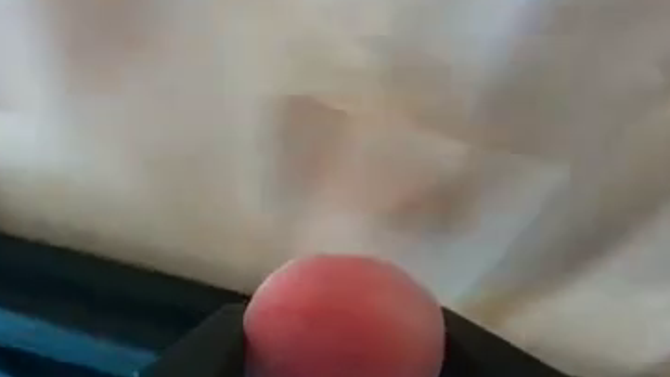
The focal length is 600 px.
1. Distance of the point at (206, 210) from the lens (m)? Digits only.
0.113
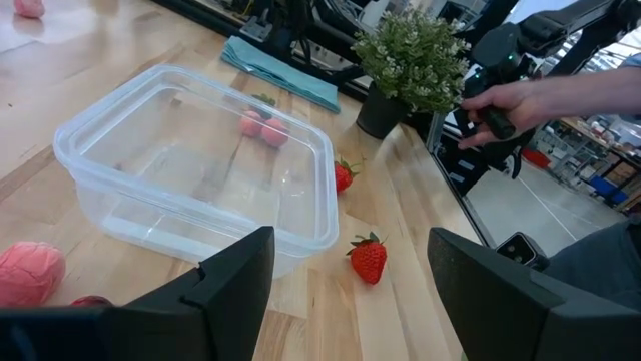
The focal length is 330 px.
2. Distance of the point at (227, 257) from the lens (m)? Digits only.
0.079
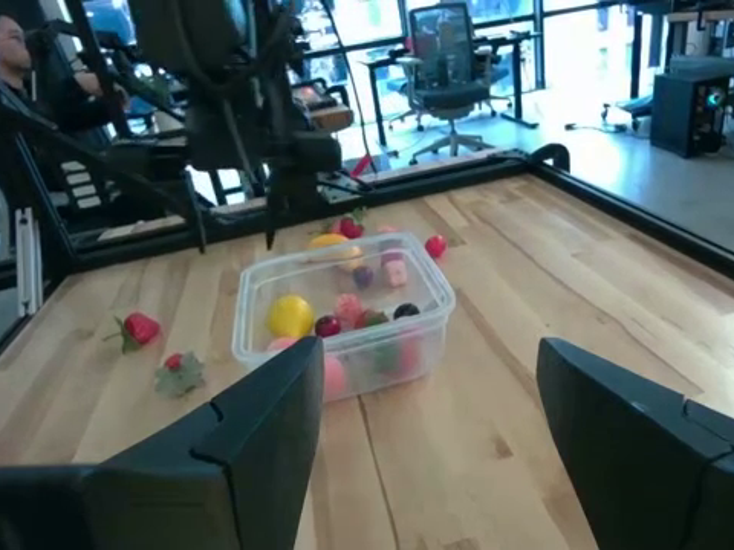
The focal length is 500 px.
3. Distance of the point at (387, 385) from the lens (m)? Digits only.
0.390
